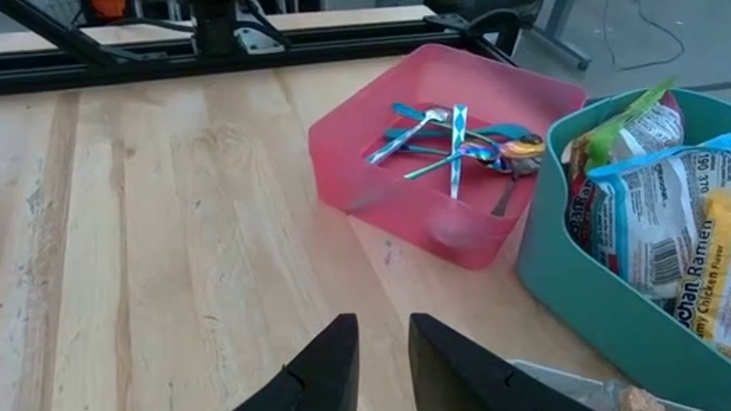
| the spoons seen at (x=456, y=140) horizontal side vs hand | right |
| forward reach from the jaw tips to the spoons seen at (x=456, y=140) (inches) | 15.1 |
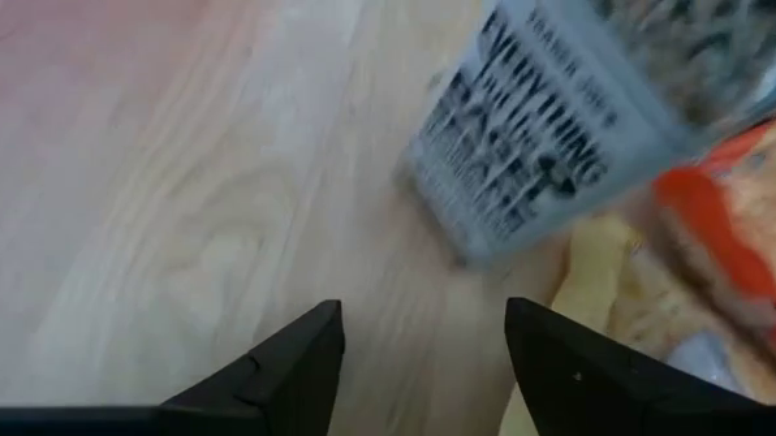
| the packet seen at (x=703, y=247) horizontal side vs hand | right |
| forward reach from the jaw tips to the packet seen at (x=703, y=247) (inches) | 1.2 |
